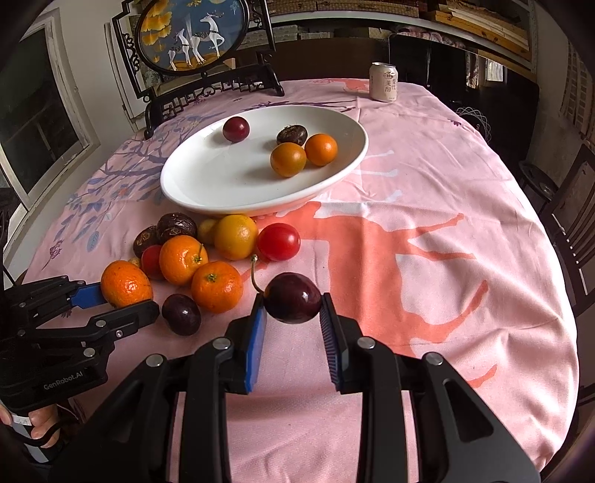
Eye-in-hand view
Give me the range from the camera to the point at <299, 219>.
=> About 210 millimeters.
Give me the range from the camera to the point at <255, 389>.
=> About 119 millimeters.
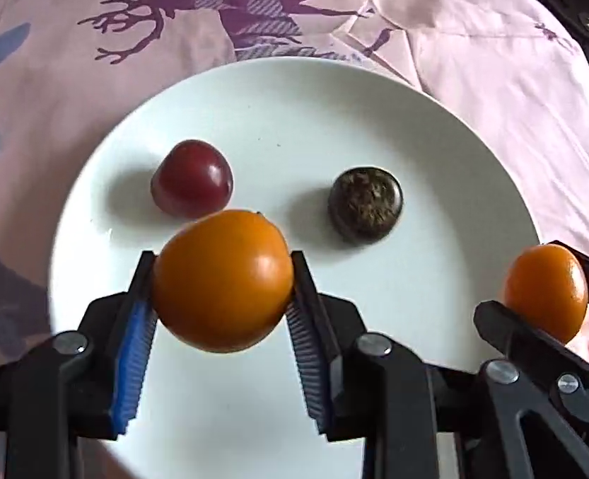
Give me the range from the camera to the point at <189, 275>.
=> About 98 millimeters.
Give me the range from the camera to the point at <518, 324>.
=> About 136 millimeters.
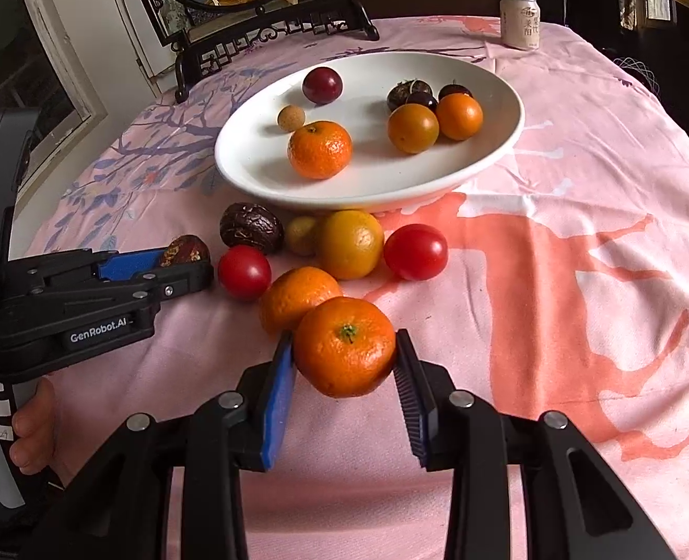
Give me the range from the camera to the point at <157, 435>.
=> About 65 millimeters.
Give me the range from the camera to the point at <422, 527>.
=> About 96 millimeters.
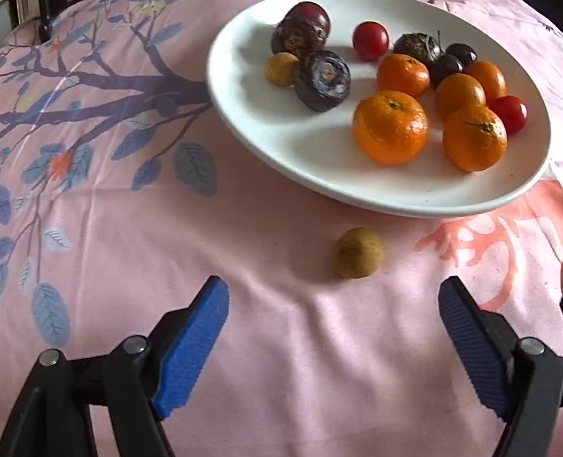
Give me the range from the camera to the point at <71, 302>.
=> About 155 millimeters.
Give me the range from the camera to the point at <236, 107>.
=> About 187 millimeters.
